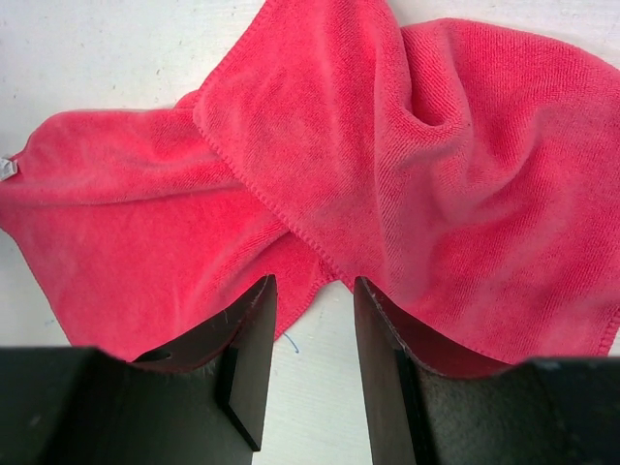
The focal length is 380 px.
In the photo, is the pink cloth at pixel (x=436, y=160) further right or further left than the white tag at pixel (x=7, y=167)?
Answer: right
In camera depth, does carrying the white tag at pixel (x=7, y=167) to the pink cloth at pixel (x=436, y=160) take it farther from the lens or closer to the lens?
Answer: closer
